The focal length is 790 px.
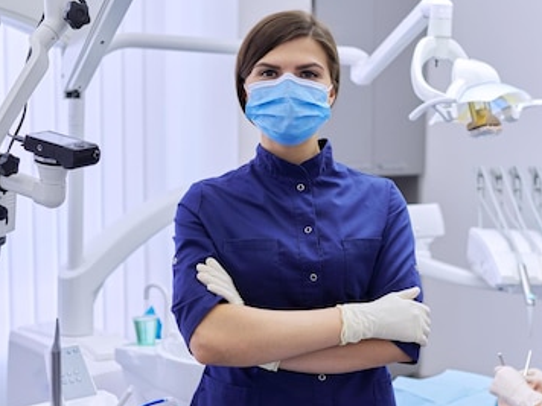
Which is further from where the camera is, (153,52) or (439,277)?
(153,52)

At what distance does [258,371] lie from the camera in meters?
1.24

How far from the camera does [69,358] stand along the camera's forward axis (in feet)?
4.91

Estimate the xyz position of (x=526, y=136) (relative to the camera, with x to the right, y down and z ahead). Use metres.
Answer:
(1.12, -0.29, 3.44)

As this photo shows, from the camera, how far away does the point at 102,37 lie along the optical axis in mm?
1563

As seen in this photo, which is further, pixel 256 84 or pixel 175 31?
pixel 175 31

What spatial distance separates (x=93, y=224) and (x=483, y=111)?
1786 mm

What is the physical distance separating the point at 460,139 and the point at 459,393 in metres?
1.92

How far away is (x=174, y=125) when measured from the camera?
10.6 ft

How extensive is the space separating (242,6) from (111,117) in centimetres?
70

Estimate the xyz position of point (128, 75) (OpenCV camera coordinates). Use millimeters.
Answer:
(-546, -490, 3091)

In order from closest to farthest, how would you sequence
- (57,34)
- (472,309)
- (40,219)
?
(57,34) < (40,219) < (472,309)

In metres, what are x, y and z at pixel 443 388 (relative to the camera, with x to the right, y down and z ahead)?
(0.46, 0.50, 2.11)

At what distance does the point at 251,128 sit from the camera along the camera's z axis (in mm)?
3308

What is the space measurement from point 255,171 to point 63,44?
26.0 inches

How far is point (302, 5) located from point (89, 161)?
2406mm

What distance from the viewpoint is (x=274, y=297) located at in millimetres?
1244

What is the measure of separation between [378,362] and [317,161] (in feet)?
1.11

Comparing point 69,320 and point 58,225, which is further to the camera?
point 58,225

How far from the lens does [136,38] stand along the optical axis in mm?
1983

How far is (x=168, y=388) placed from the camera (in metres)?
1.73

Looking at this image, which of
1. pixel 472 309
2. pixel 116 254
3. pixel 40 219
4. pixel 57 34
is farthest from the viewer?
pixel 472 309

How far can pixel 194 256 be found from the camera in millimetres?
1220
